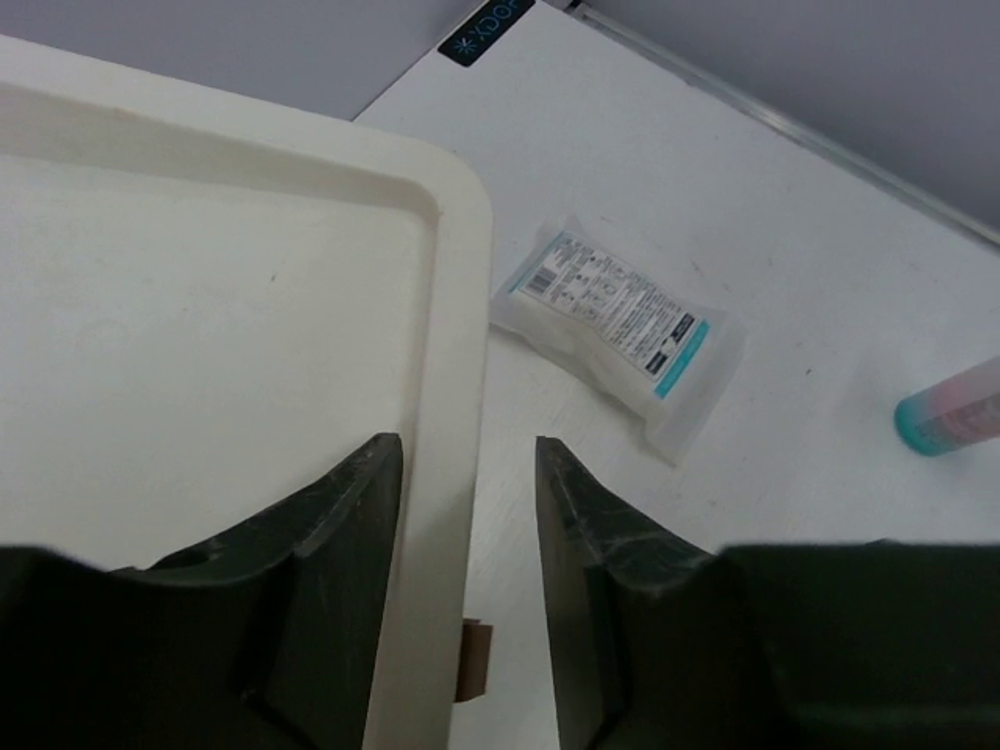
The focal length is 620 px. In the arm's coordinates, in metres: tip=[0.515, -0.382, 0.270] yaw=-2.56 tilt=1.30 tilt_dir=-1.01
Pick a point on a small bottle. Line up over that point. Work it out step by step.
Small bottle: pixel (953, 414)
Spot straight below the gripper: (466, 449)
Error right in the image ~ 0.313 m
Error up in the image ~ 0.091 m
Image right, in the arm's axes = (cos(yaw), sin(yaw)) = (cos(-2.56), sin(-2.56)) = (-0.836, -0.549)
Image up, in the arm's axes = (-sin(yaw), cos(yaw)) = (0.549, -0.836)
Move = error right * image right + error up * image up = 0.313 * (-0.836, -0.549) + 0.091 * (0.549, -0.836) = (-0.212, -0.248) m
Goal = tip + move = (0.515, -0.382) + (-0.212, -0.248) = (0.303, -0.630) m
Distance to move = sqrt((-0.212)**2 + (-0.248)**2) = 0.326 m
Lined up to begin with (within 0.02 m)? 0.326 >= 0.02, so no
